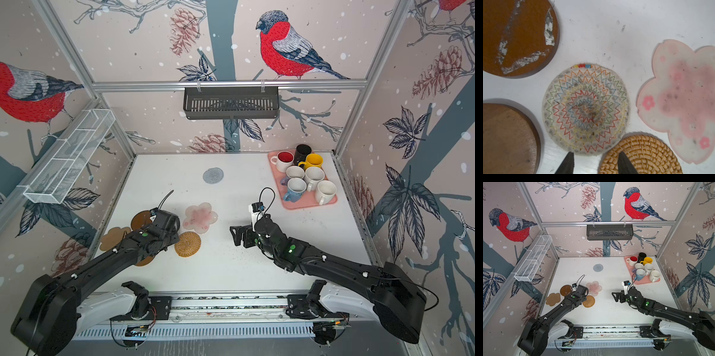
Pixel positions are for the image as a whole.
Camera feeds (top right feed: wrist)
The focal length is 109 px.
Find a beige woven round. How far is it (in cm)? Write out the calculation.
Location: (586, 109)
Edge pixels: (542, 106), (629, 111)
Size in pixels = sqrt((629 - 542)^2 + (111 - 106)^2) = 87 px
True size: about 11.0 cm
Depth = focal length * true size / size in pixels = 109 * 11.0 / 87 = 13.8 cm
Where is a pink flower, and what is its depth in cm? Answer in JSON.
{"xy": [690, 100], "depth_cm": 14.8}
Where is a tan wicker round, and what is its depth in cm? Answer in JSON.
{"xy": [642, 167], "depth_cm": 13.2}
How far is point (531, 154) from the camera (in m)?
0.117
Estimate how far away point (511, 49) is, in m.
0.124
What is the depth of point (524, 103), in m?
0.131
